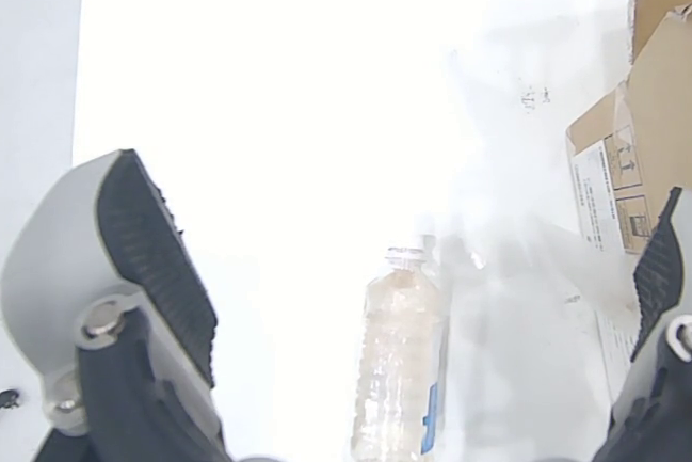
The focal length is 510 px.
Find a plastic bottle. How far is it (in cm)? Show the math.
Pixel: (390, 455)
Opposite edges: (360, 361), (440, 367)
Apparent span = sqrt((440 - 360)^2 + (367 - 361)^2) = 80 px
Physical span: about 6.2 cm
Distance = focal length * physical span / apparent span = 510 * 6.2 / 80 = 39.5 cm
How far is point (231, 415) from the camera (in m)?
0.409
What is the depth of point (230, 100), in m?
0.447
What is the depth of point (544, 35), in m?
0.443
